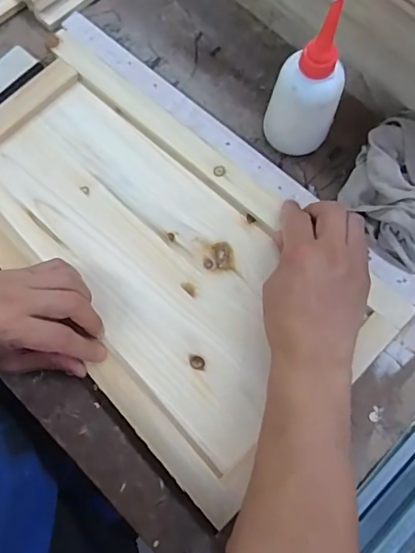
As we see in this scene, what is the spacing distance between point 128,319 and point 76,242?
0.302 ft

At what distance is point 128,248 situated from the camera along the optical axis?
44.9cm

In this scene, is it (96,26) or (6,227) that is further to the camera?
(96,26)

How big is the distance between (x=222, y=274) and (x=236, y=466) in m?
0.170

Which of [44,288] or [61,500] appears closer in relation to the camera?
[44,288]

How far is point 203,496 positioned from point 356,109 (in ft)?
1.330

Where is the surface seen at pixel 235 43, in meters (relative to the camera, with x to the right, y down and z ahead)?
(0.029, -0.255, 0.524)

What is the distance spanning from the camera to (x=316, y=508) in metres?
0.293

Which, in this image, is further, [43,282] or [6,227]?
[6,227]

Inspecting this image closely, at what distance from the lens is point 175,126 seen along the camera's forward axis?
1.548 feet

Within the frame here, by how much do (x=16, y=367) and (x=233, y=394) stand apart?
0.623 feet

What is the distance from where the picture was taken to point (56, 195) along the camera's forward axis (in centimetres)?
45.9

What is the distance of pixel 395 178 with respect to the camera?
42.9 centimetres

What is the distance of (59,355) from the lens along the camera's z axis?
39.6cm

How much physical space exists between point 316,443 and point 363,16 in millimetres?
384

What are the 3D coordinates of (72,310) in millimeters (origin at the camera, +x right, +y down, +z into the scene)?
(-111, 28, 378)

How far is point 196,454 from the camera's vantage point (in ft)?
1.316

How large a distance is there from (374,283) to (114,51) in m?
0.354

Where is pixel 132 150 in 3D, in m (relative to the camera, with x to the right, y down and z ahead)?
(-0.077, -0.125, 0.468)

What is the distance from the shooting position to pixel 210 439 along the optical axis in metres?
0.406

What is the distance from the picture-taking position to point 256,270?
1.457 ft

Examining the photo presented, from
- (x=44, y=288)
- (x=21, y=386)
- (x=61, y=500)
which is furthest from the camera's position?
(x=61, y=500)

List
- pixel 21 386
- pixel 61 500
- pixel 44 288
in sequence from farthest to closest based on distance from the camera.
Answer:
pixel 61 500
pixel 21 386
pixel 44 288
